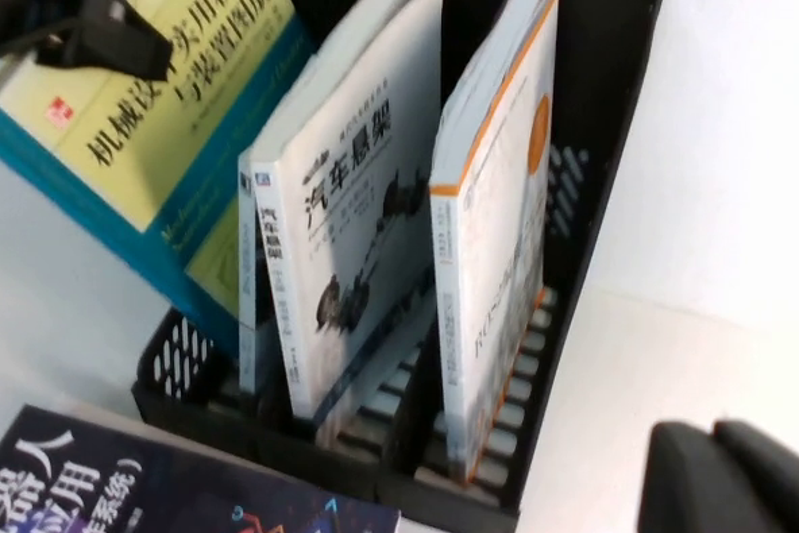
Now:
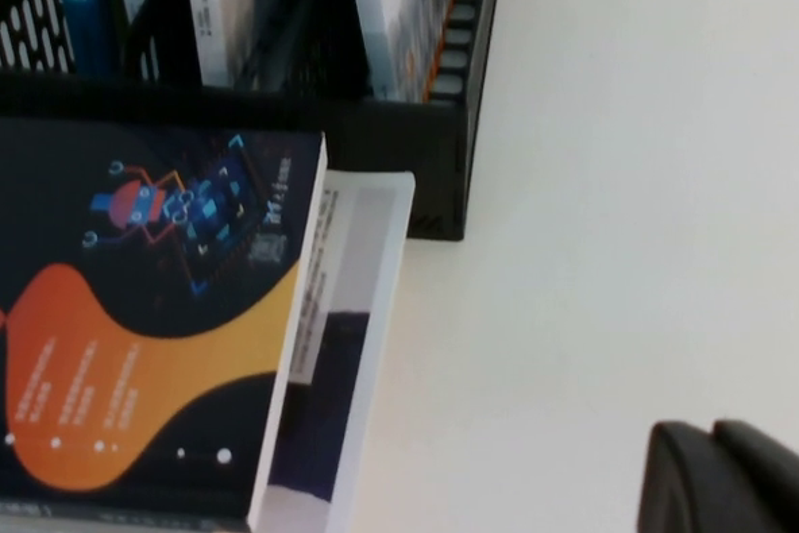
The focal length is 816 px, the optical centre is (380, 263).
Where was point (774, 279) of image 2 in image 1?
out of view
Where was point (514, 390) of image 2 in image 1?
out of view
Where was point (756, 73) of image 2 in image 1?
hidden
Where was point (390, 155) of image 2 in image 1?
[450, 523]
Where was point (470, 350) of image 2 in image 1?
out of view
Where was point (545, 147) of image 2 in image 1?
[584, 499]
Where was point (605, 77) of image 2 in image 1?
[646, 435]
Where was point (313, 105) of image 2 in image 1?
[396, 481]
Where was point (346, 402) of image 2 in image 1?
out of view
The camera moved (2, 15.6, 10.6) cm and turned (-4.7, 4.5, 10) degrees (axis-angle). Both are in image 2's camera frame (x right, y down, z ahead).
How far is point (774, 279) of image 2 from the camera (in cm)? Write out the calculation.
Same point in image 1: out of view, so can't triangulate
Estimated depth ~ 40.3 cm
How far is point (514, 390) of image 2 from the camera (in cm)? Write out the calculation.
Same point in image 1: out of view, so can't triangulate
Estimated depth ~ 37.2 cm
